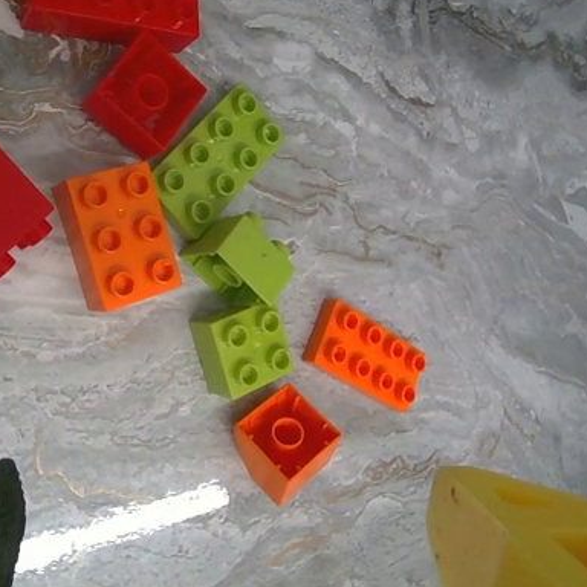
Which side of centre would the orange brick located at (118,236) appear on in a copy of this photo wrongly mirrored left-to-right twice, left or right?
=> Left
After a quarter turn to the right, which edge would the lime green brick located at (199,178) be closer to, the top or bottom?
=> Top
